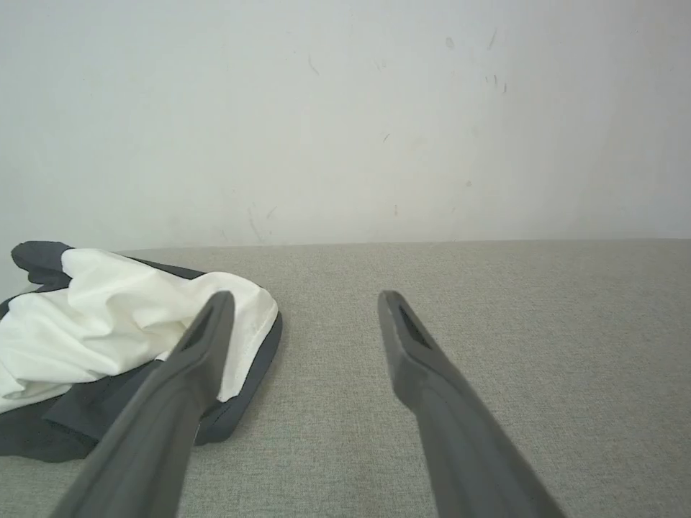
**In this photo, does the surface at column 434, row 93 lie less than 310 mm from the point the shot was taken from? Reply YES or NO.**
NO

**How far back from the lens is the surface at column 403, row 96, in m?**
0.552 m

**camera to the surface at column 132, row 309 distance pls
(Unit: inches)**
9.7 in

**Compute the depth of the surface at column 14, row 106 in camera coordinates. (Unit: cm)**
50.6 cm

